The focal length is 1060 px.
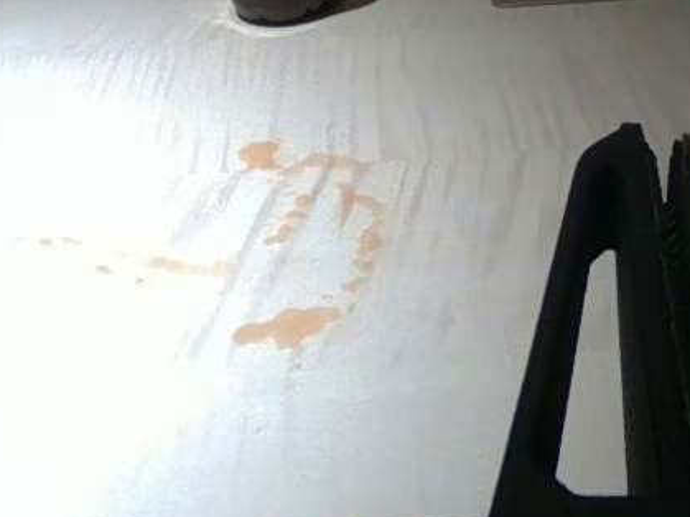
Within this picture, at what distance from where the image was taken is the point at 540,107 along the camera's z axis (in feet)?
1.649

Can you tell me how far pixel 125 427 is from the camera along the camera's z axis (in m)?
0.387

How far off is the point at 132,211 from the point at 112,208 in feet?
0.034

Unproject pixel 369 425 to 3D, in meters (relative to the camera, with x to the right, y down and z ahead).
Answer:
(0.010, 0.056, 0.366)

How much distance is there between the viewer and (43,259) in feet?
1.549

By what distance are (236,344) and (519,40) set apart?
244 millimetres

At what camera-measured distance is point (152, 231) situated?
47.4 centimetres

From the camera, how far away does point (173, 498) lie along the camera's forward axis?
0.357m

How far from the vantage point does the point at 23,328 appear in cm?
43.9

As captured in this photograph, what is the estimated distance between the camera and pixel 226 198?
485mm

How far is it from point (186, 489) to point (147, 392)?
5.1 centimetres

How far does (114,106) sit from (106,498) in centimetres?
25.5

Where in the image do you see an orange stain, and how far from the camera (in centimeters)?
(297, 236), 45.5 centimeters

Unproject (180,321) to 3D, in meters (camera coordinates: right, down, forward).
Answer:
(-0.059, 0.024, 0.426)

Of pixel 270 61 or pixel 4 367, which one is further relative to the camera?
pixel 270 61

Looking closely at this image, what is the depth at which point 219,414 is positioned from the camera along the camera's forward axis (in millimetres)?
384
